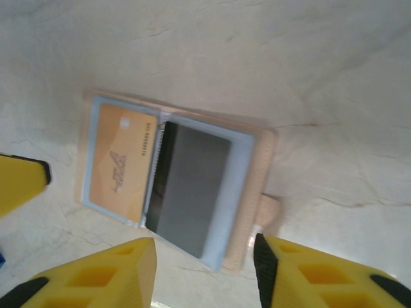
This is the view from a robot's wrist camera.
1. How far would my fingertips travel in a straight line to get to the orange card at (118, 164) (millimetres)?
128 mm.
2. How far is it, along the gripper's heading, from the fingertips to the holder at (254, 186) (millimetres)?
72 mm.
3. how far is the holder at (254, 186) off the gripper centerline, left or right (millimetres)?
Right by 32 mm.
